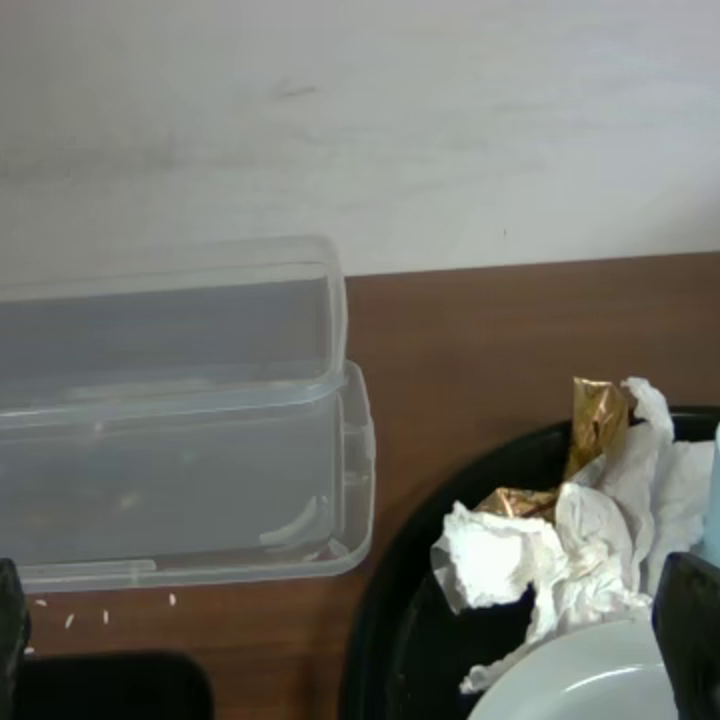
The napkins at (567, 553) lies at roughly twenty-seven centimetres from the camera.
The side of the gripper that the napkins at (567, 553) is on is the right.
